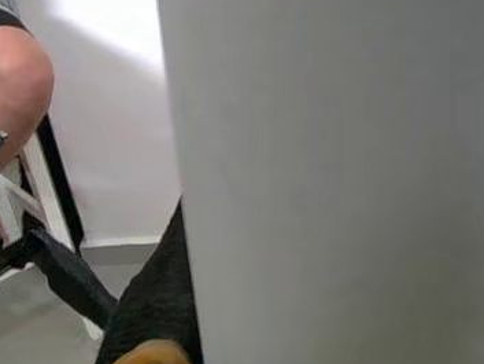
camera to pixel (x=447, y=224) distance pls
48 mm
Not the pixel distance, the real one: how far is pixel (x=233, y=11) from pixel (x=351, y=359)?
37 mm
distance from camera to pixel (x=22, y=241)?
336 mm
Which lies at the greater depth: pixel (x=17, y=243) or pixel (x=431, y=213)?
pixel (x=17, y=243)
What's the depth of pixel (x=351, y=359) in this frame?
58 mm
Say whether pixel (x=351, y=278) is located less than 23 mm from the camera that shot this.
no
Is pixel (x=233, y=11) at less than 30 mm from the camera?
no
